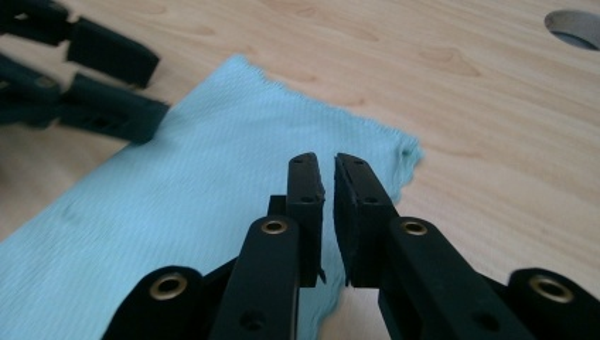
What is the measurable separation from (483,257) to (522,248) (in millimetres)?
18

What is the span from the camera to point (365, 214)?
0.253ft

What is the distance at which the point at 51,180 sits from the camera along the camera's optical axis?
14.8cm

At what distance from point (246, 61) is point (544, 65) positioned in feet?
0.608

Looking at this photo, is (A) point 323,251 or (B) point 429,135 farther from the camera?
(B) point 429,135

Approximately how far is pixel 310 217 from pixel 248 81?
127 millimetres

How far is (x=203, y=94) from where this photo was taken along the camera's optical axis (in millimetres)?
175

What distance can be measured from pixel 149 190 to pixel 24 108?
0.180 feet

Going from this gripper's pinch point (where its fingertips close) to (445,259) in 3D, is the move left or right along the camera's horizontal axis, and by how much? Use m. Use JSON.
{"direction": "right", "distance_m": 0.020}

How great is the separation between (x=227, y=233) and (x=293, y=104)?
8.1 centimetres

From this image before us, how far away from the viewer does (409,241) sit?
0.067m

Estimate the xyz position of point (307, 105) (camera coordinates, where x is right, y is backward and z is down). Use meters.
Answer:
(0.005, -0.172, -0.037)

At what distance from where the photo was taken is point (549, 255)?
12.5cm

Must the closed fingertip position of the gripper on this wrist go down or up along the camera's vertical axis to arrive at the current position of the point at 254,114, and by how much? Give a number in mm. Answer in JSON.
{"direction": "up", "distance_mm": 39}

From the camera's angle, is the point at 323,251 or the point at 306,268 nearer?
the point at 306,268

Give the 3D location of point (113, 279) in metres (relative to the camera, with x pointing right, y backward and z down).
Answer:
(-0.074, -0.122, 0.043)

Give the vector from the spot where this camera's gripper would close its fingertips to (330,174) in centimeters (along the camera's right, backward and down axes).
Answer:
(0.6, -3.0, -0.6)

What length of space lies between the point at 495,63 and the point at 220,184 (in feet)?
0.600

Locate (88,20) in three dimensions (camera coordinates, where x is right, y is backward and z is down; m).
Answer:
(-0.105, -0.152, -0.075)

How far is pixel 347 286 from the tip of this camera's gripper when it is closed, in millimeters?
39

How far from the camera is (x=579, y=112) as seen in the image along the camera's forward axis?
0.552 feet

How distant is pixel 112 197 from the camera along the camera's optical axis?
5.58 inches

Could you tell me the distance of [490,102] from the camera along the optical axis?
17.2cm

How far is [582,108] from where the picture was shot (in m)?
0.170

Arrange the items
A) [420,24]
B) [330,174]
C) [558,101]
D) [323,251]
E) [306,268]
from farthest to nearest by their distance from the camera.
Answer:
[420,24] → [558,101] → [330,174] → [323,251] → [306,268]

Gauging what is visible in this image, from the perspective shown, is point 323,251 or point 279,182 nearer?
point 323,251

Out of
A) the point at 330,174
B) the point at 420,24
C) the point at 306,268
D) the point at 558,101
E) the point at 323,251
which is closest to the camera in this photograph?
the point at 306,268
